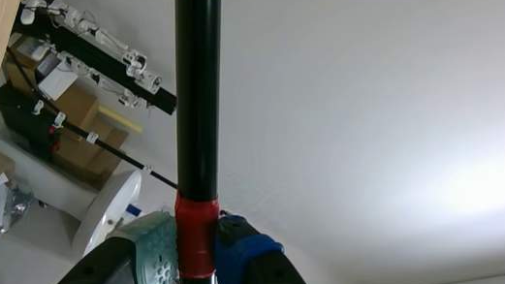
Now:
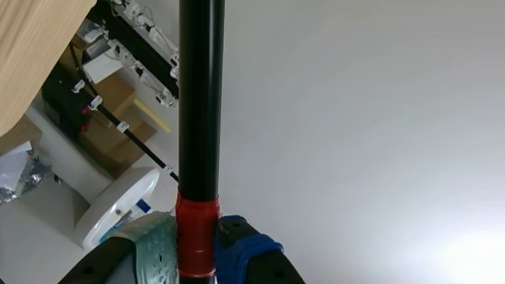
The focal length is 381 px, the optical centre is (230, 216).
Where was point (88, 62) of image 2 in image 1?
[42, 80]
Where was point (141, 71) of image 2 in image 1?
[97, 77]
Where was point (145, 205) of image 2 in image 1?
[135, 209]
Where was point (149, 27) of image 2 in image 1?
[94, 31]
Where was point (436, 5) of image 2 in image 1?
out of view
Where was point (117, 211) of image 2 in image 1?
[109, 221]
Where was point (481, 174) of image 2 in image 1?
[454, 104]
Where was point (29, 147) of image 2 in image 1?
[5, 179]
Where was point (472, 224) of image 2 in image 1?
[456, 155]
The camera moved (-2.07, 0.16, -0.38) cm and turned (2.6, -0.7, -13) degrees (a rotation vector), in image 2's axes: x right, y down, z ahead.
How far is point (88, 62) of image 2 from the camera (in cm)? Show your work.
Match in image 1: (42, 80)
Lens distortion: small
Corrected for the turn = (42, 80) rotated by (-2.6, 0.7, 13) degrees = (83, 63)
Parallax in x = 83 - 88 = -5 px, too small to triangulate
Estimated depth ≈ 178.6 cm
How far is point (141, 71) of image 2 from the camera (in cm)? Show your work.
Match in image 1: (97, 77)
Lens distortion: small
Corrected for the turn = (97, 77) rotated by (-2.6, 0.7, 13) degrees = (136, 72)
Parallax in x = 136 - 141 = -5 px, too small to triangulate
Estimated depth ≈ 177.2 cm
